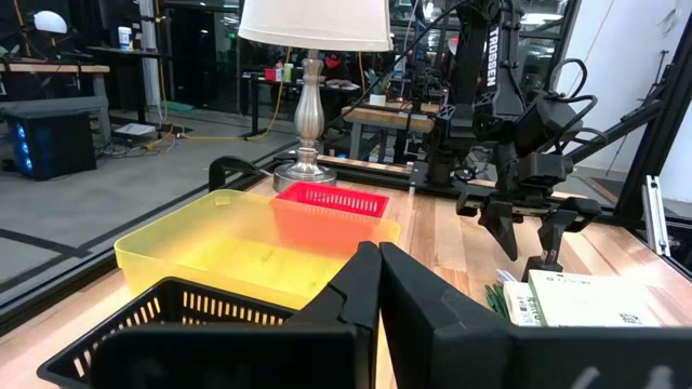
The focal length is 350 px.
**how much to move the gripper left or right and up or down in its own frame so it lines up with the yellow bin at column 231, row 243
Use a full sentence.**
In the gripper frame, pointing the fingers straight at the yellow bin at column 231, row 243 calls for a shift of 17.0cm left and 16.5cm down.

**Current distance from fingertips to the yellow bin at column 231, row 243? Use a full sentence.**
The straight-line distance between the gripper tips and the yellow bin is 40.4cm.

